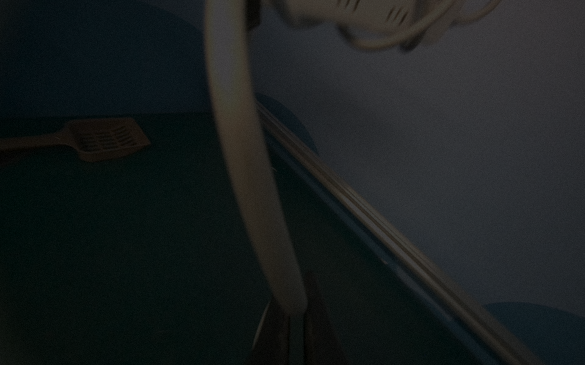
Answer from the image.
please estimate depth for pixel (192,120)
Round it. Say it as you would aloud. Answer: fifty-six centimetres
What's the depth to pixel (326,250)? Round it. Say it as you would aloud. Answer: forty-three centimetres
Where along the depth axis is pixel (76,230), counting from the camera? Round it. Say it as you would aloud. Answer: twenty-six centimetres
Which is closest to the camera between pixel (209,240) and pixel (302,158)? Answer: pixel (209,240)
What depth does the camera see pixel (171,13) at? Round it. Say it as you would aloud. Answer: forty-four centimetres
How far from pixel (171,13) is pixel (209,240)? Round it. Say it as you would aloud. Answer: forty-five centimetres
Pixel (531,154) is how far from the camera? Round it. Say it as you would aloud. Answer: thirty-two centimetres
